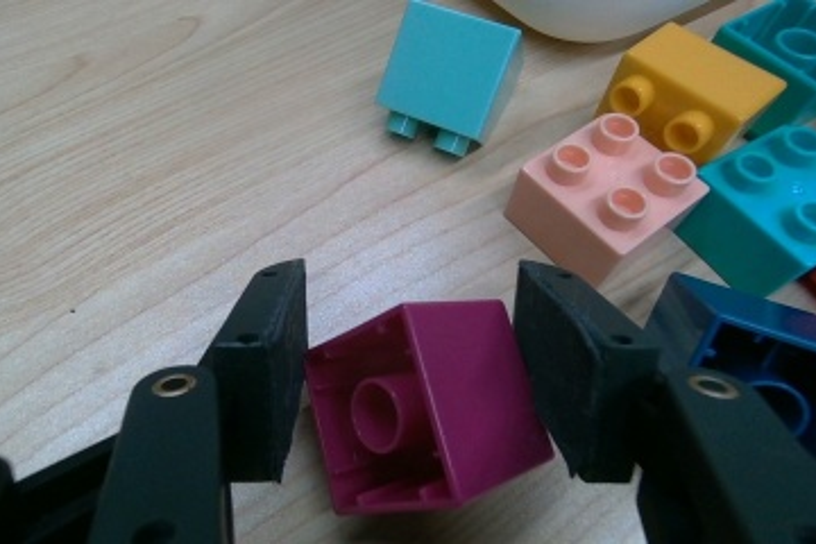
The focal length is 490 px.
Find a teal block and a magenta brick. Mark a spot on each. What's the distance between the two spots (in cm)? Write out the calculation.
Teal block: at (760, 230), depth ≈ 11.0 cm
Magenta brick: at (393, 468), depth ≈ 8.5 cm
Difference across the image ≈ 9.5 cm
Depth difference = 11.0 − 8.5 = 2.5 cm
Total distance = √(difference across the image² + depth difference²) = √(9.5² + 2.5²) = 9.8 cm
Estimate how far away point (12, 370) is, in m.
0.115
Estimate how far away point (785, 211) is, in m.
0.111
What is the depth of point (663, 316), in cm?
9.6
